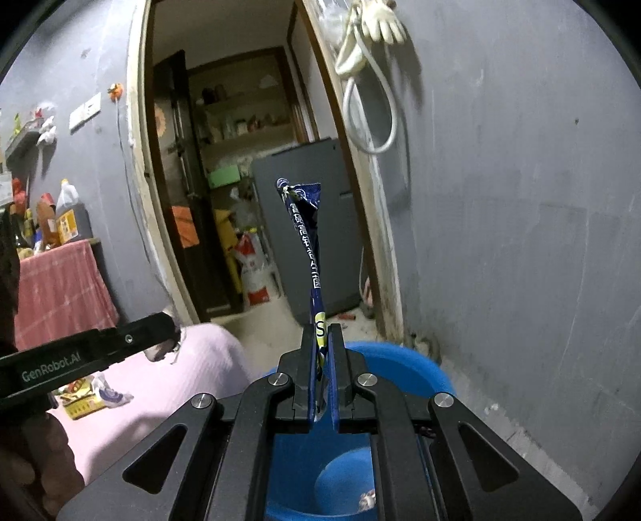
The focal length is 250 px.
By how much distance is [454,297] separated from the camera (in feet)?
2.175

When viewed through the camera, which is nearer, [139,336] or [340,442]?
[139,336]

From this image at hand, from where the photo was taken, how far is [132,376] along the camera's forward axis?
22.0 centimetres

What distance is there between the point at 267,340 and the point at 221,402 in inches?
48.18

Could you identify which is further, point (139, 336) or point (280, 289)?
point (280, 289)

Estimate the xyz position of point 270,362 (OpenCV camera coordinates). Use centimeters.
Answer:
(-21.3, 43.4, 104.3)

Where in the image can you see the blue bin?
(401,369)

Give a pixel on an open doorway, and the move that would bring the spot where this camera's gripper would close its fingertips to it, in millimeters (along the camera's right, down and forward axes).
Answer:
(240,160), offset (-621, -892, 1665)

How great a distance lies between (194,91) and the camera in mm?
1540

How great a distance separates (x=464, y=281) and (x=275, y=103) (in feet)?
6.408

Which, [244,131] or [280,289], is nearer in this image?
[280,289]

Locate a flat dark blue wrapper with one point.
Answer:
[307, 241]

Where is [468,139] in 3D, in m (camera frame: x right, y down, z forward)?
(0.338, -0.285, 0.422)

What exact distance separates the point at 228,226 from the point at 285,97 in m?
1.187

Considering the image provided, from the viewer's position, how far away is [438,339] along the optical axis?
80.5cm

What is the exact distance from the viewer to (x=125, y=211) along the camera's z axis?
60.4 cm

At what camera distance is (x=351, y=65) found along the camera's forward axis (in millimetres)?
519

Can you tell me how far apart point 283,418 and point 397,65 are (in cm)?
82.3

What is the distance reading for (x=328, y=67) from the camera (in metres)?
0.656

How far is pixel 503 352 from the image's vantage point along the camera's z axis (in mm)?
471
